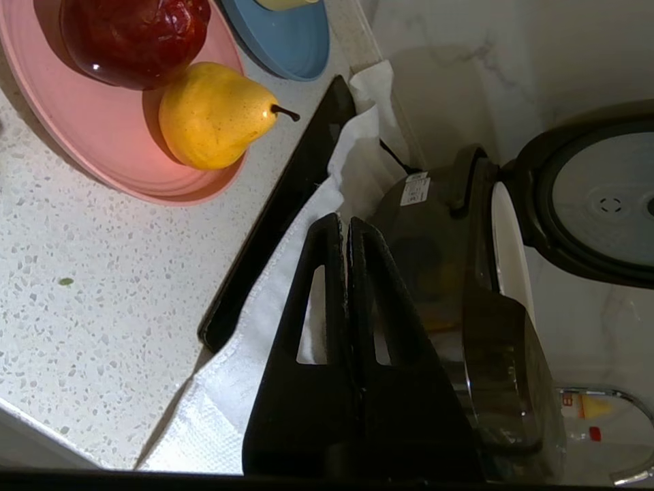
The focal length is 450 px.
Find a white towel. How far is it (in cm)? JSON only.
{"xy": [199, 445], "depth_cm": 32.4}
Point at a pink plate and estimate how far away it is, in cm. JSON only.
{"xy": [99, 118], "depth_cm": 29.0}
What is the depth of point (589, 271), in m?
0.61
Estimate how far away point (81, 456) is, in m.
0.26
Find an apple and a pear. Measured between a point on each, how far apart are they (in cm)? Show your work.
Apple: at (135, 39), depth ≈ 24.6 cm
Pear: at (220, 110), depth ≈ 29.9 cm
Gap in the image plane ≈ 4.5 cm
Depth gap = 29.9 - 24.6 = 5.3 cm
Straight-line distance = sqrt(gap in the image plane^2 + depth gap^2) = sqrt(4.5^2 + 5.3^2) = 7.0 cm
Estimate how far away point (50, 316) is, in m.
0.26
